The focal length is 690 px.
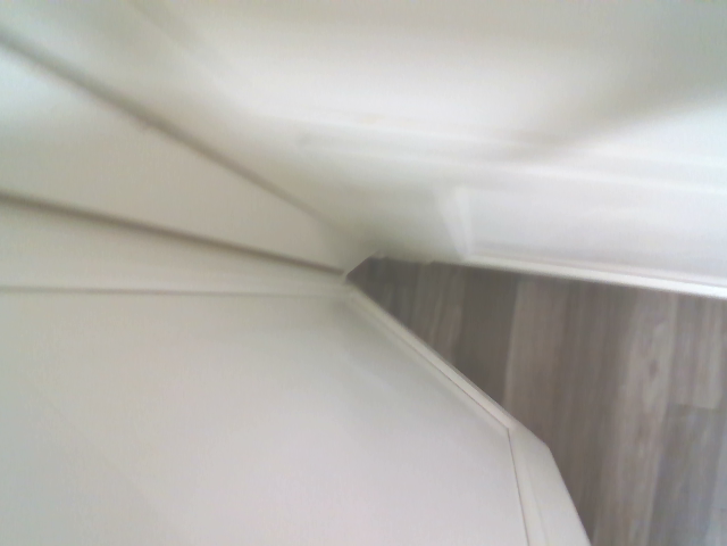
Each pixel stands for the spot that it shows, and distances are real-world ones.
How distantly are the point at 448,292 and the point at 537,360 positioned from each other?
152mm

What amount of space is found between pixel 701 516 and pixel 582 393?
21.7 centimetres

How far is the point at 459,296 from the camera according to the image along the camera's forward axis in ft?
3.159

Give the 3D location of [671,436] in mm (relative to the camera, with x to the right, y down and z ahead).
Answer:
(405, 224, 919)

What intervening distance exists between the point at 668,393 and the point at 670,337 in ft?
0.242

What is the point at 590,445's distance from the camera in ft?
3.064

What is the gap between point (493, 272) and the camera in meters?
0.956

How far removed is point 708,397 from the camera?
2.996 ft

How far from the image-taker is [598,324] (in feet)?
3.068

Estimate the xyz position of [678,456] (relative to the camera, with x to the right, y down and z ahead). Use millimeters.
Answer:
(413, 251, 917)

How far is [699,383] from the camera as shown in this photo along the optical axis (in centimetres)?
91.5

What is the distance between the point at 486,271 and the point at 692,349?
0.934 ft

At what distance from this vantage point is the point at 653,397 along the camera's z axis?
92.3 centimetres

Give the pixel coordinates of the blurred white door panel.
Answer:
[227, 421]

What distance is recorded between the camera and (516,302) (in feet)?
3.121
